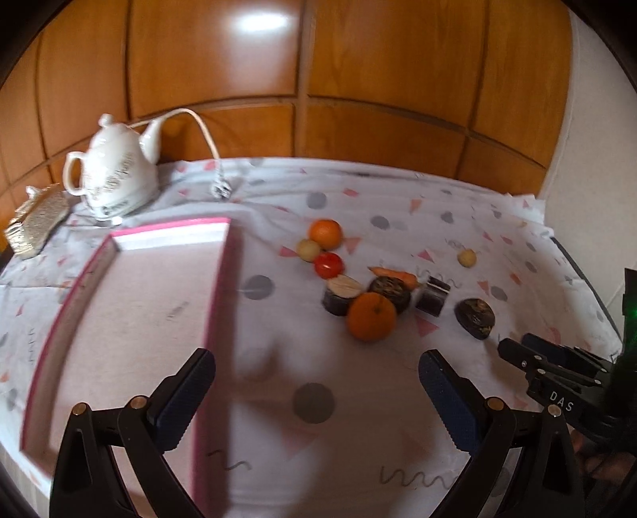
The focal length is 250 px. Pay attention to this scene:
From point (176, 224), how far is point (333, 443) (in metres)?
0.28

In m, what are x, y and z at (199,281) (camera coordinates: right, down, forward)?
(-0.119, 0.004, 0.230)

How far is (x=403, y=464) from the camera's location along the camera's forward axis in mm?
124

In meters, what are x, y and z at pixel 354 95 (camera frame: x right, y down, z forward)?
(0.074, -0.353, 0.374)

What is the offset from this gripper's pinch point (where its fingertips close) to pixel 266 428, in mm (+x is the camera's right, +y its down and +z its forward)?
(-33, 67, 9)

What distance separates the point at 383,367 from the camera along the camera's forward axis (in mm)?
182

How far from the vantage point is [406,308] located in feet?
0.76

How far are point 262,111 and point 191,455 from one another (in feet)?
1.70

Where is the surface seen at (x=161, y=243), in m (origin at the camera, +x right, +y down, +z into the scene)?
(-0.199, -0.044, 0.267)

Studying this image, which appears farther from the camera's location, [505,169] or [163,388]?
[505,169]

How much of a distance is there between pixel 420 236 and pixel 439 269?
73mm

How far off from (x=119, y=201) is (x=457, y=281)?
0.53 meters

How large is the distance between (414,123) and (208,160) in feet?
1.42

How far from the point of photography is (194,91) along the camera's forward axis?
332 mm

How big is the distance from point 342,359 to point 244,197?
0.30 metres

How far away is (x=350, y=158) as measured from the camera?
1.541 ft

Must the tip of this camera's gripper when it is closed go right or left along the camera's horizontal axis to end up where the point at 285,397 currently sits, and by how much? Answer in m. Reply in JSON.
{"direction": "left", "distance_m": 0.022}

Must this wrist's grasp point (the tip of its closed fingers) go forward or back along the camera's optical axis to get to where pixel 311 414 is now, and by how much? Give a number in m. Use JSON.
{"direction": "forward", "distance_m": 0.020}

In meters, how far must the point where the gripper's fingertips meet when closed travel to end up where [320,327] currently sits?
0.08

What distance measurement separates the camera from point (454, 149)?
44.7 cm

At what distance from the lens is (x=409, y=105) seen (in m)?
0.38

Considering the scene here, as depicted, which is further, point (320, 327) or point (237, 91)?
point (237, 91)

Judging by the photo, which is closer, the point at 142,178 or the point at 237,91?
the point at 142,178

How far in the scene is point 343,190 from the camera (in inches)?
16.30

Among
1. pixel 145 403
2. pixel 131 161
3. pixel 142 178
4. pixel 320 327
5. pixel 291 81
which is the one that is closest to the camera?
pixel 145 403

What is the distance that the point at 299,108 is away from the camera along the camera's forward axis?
0.40 meters

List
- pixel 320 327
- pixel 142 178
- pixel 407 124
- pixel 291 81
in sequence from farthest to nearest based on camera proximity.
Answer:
pixel 407 124 → pixel 291 81 → pixel 142 178 → pixel 320 327
